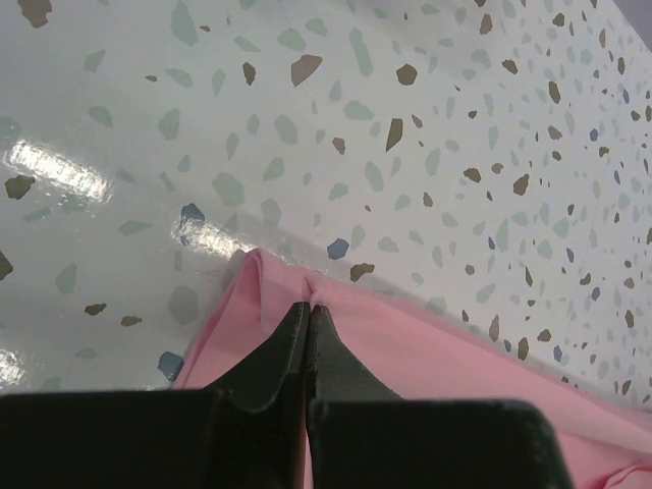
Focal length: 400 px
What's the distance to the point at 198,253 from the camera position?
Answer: approximately 0.208 m
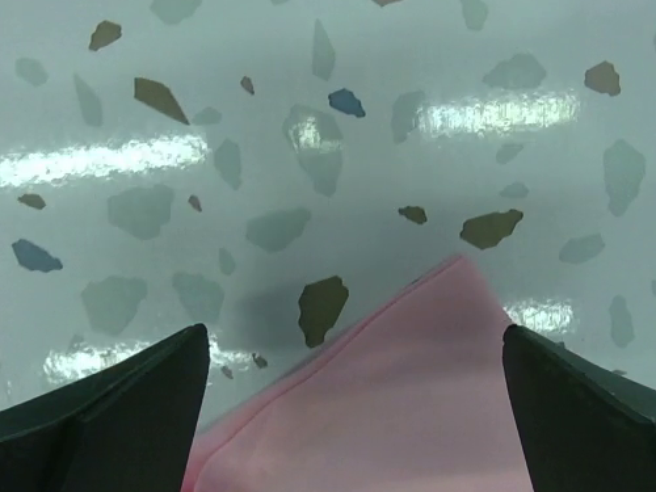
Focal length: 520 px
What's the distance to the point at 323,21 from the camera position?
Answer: approximately 0.146 m
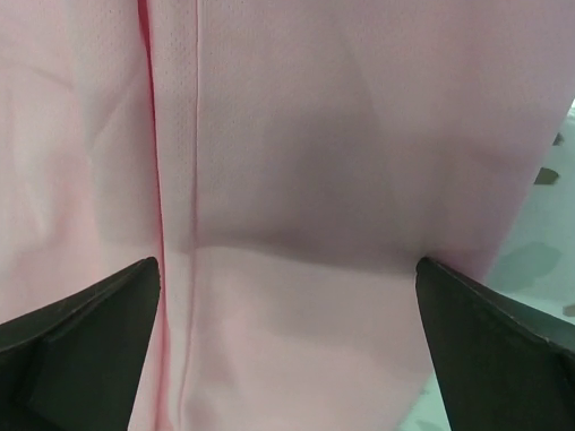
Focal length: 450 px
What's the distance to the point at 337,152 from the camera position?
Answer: approximately 0.130 m
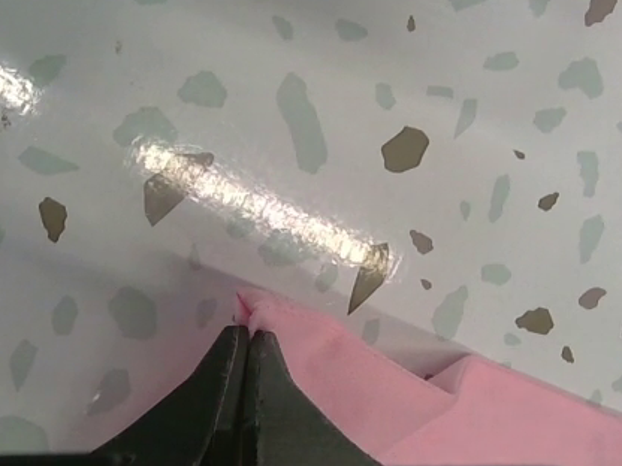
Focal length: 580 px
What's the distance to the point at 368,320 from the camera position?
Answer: approximately 0.205 m
